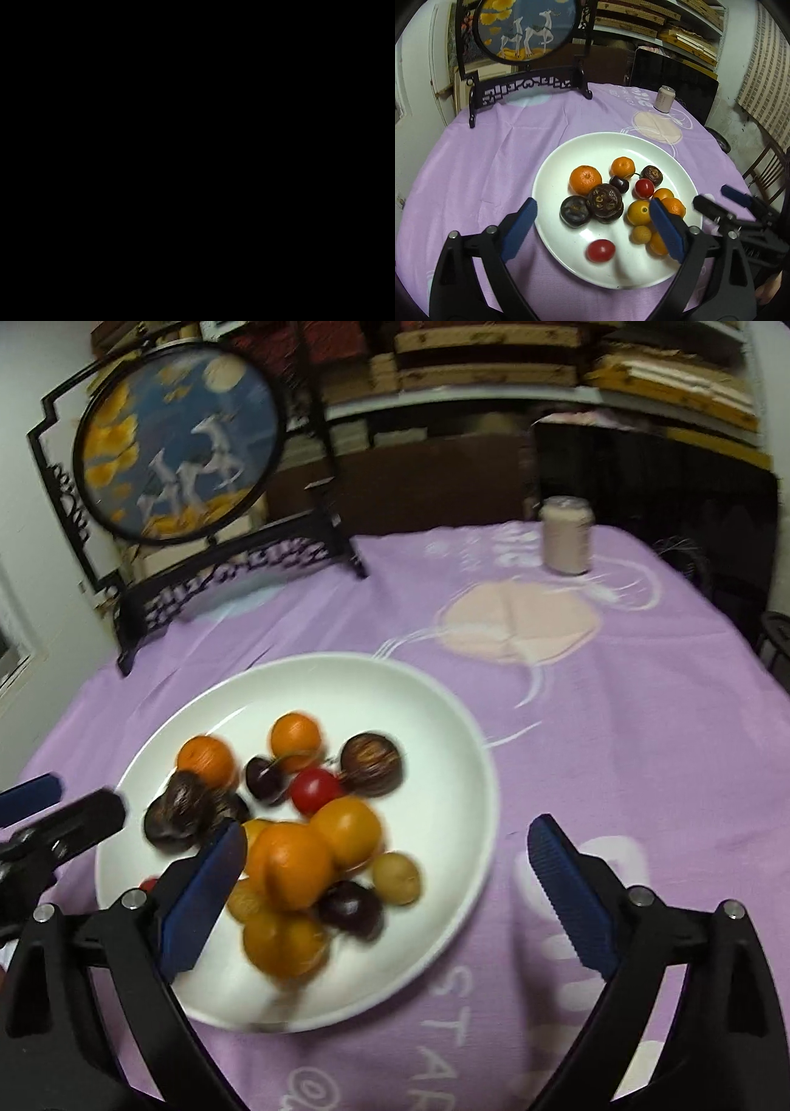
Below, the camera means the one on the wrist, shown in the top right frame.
The purple printed tablecloth seen at [499, 147] closer than pixel [666, 48]? Return a boolean.
Answer: true
What's the camera depth reading for the round white ceramic plate seen at [582, 153], in centimeters? Digits only.
Answer: 25.9
Need depth of pixel [631, 142] from the camera. (in centimeters) Digits only.
Answer: 28.5
Does pixel [698, 55] or pixel [544, 243] sit farther from the camera?
Answer: pixel [698, 55]
closer to camera: pixel [702, 155] or pixel [506, 138]?
Answer: pixel [506, 138]
